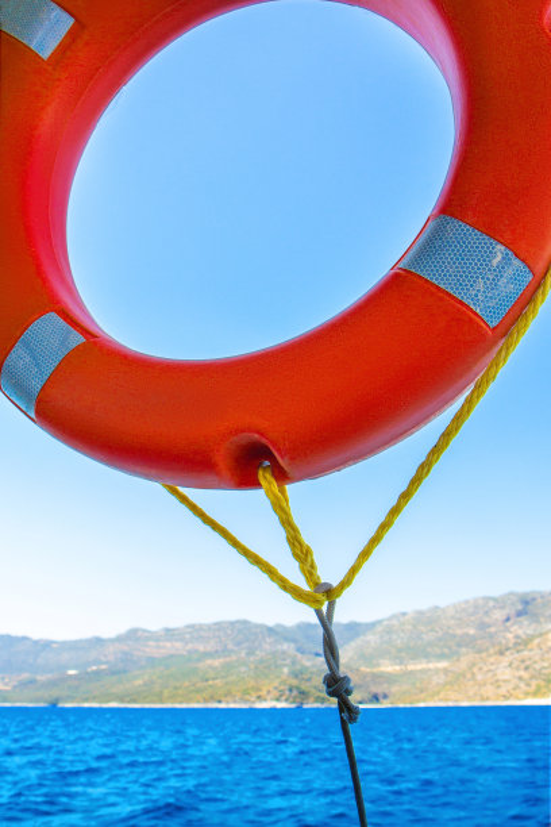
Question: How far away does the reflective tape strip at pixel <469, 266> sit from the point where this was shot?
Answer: 39.0 in

